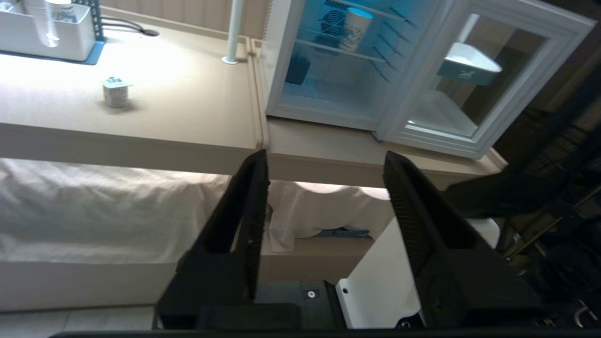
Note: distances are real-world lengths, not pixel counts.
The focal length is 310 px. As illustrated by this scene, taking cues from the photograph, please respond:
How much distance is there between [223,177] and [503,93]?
905 millimetres

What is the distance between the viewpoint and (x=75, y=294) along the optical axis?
1.089 meters

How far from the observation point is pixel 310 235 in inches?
47.70

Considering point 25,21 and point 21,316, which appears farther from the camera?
point 21,316

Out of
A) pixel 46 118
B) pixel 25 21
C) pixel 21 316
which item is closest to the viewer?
pixel 46 118

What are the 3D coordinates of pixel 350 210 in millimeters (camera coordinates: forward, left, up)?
(1173, -190, -139)

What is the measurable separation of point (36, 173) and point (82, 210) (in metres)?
0.161

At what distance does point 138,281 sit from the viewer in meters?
1.089

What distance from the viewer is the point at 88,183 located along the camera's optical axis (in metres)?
0.929

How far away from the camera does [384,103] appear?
90.8 centimetres

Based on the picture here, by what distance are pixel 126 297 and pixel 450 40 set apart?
4.498ft

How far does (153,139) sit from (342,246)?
2.789 ft

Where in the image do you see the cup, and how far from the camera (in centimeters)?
[116, 92], 70.3 centimeters

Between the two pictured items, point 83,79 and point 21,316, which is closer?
point 83,79

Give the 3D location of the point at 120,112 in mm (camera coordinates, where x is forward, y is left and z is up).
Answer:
(721, 427, 145)

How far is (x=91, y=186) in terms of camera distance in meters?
0.926

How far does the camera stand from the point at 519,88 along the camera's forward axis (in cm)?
85.6

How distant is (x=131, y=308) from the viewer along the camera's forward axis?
122.3cm
